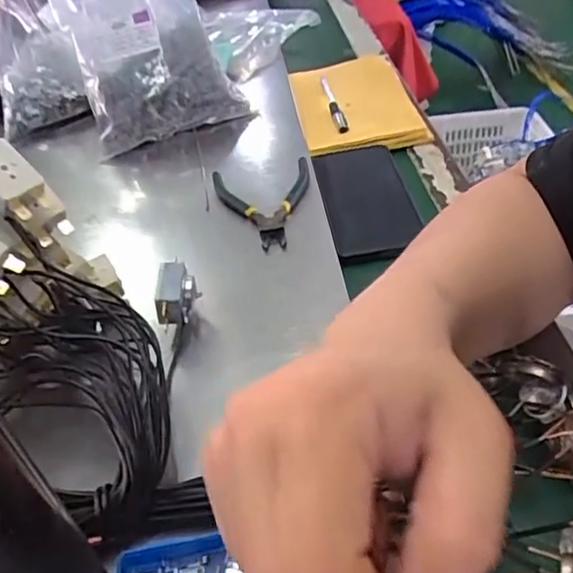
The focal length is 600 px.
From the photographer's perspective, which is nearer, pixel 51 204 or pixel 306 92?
pixel 51 204

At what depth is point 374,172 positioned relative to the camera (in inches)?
24.93

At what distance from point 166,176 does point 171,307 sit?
0.312 m

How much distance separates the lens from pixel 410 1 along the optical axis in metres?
2.519

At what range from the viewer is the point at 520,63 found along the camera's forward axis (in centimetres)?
258.7

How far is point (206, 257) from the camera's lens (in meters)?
0.858

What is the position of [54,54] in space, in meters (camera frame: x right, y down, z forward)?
(-0.261, -0.261, 0.673)

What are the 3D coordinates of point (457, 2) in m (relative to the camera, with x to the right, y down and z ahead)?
(0.702, -1.168, 2.460)

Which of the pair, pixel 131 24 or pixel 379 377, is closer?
pixel 379 377

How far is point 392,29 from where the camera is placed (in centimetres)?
168.2

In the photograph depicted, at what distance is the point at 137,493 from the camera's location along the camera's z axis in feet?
1.016

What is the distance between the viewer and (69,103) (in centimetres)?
70.6

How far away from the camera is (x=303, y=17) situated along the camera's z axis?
0.902m

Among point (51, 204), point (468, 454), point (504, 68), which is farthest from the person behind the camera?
point (504, 68)

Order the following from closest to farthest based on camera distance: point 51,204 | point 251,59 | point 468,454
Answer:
point 468,454 → point 51,204 → point 251,59

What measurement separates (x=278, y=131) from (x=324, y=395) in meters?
0.650

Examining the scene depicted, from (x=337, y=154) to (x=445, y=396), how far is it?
476 millimetres

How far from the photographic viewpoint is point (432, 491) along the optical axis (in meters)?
0.157

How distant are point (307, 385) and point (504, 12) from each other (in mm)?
2817

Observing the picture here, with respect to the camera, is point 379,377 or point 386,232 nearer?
point 379,377

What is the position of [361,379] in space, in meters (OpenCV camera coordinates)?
(0.021, 0.025, 0.163)

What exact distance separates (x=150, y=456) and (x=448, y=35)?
2429mm

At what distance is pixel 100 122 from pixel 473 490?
59.1 cm
